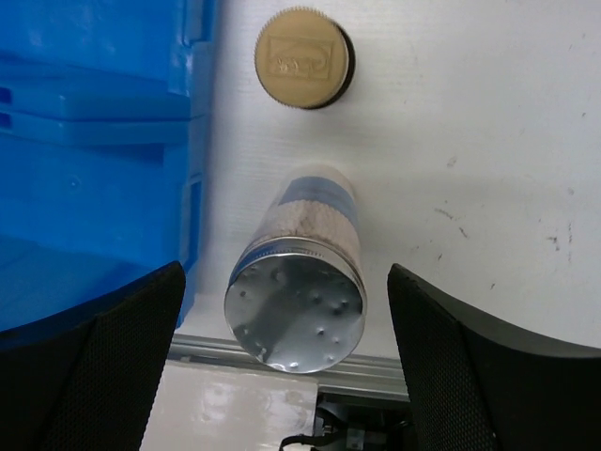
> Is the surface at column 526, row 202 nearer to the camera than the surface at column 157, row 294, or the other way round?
surface at column 157, row 294
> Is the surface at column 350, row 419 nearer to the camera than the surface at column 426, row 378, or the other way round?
surface at column 426, row 378
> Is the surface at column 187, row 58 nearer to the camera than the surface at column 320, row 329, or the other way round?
surface at column 320, row 329
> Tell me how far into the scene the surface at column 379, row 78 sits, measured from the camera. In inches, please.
9.6
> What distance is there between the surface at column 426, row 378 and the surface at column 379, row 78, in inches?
8.0
